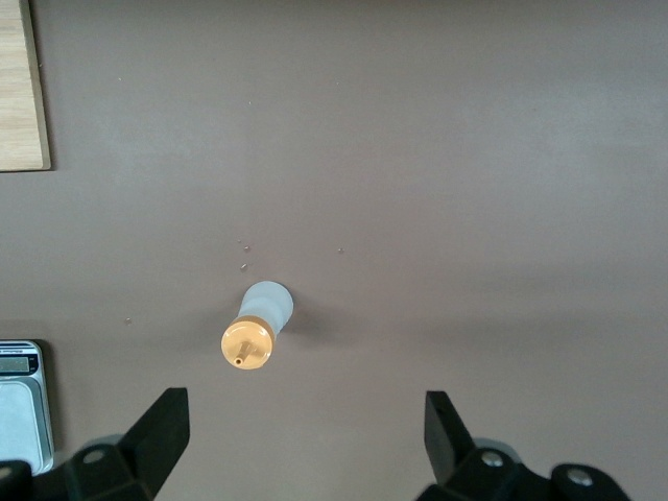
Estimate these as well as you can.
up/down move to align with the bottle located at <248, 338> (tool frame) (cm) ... down: 5.6
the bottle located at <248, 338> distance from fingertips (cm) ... 25.9
